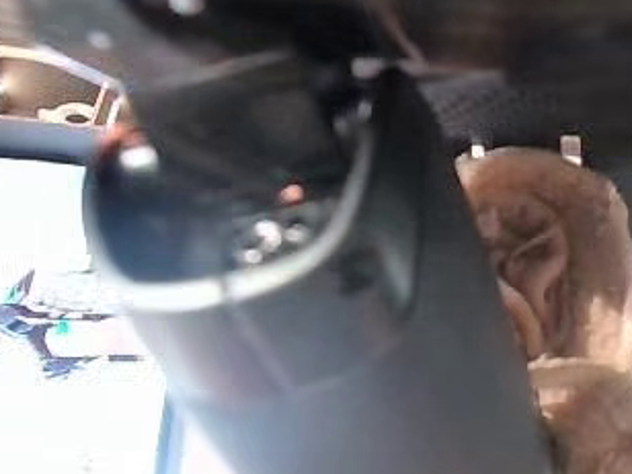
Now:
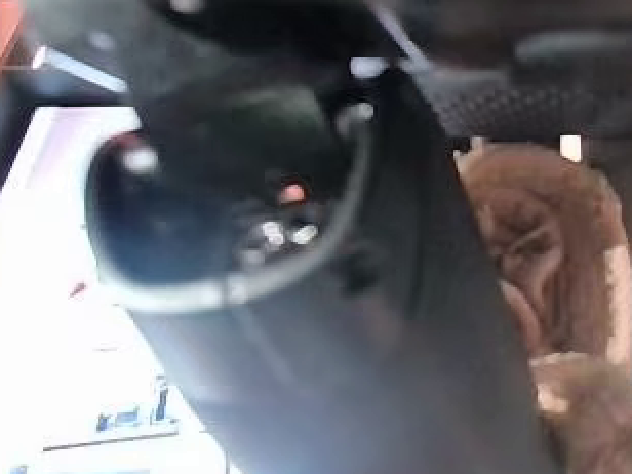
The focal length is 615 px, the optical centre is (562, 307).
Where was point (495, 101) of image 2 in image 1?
on the gripper
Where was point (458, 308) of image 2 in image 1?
on the gripper
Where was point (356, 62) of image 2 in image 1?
on the gripper
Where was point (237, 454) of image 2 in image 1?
on the gripper
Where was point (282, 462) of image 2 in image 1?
on the gripper
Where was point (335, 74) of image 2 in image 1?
on the gripper
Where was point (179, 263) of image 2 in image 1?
on the gripper
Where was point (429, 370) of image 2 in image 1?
on the gripper
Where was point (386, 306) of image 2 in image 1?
on the gripper
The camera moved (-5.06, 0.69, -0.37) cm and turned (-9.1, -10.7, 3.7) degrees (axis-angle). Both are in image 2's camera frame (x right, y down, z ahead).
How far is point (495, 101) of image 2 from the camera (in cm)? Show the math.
Match in image 1: it moves with the camera, so can't triangulate
Depth by eye ≈ 7.6 cm
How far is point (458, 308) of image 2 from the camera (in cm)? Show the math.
Match in image 1: it moves with the camera, so can't triangulate
Depth by eye ≈ 6.5 cm
